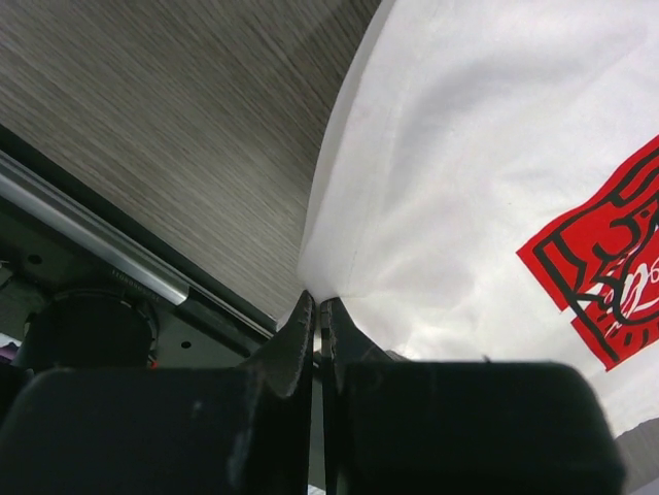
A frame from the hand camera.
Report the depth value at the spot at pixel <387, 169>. about 22.7 centimeters
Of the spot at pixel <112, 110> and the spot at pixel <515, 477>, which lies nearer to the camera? the spot at pixel <515, 477>
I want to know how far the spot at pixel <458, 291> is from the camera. about 30.5 centimeters
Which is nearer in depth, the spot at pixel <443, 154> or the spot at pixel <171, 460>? the spot at pixel <171, 460>
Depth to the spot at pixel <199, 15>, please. about 17.9 centimeters
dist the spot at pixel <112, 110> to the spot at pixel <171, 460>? about 20.3 centimeters
